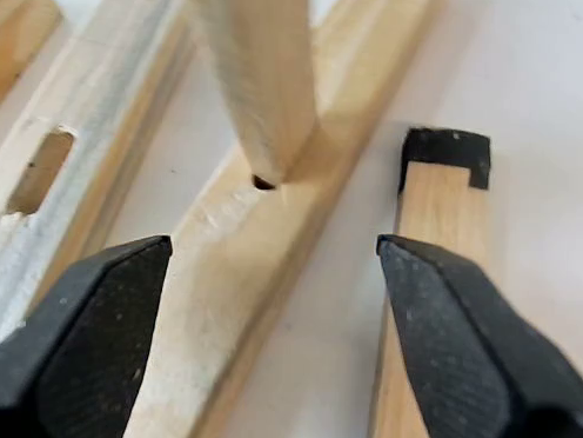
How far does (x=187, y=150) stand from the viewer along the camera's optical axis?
0.141 m

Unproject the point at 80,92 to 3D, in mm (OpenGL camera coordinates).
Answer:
(-76, 45, -128)

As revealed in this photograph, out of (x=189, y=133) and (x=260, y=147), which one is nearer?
(x=260, y=147)

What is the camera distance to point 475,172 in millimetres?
116

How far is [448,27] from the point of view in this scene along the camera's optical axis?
0.528 ft

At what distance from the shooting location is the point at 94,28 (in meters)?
0.139

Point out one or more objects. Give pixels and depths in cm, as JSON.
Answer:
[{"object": "crossbar", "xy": [247, 39], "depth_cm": 7.1}]

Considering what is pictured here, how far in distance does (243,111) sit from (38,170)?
3.01 inches

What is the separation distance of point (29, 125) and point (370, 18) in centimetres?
13.1

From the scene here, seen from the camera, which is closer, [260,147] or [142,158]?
[260,147]

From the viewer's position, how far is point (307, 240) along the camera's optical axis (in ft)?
0.369

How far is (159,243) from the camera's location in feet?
0.295

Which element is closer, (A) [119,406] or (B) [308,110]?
(A) [119,406]

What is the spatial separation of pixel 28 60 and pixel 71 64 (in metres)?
0.044

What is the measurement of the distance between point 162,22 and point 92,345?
0.127 meters

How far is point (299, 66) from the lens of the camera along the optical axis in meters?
0.090

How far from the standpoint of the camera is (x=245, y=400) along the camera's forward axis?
104 millimetres

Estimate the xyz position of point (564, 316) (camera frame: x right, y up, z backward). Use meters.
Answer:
(0.083, -0.030, -0.111)
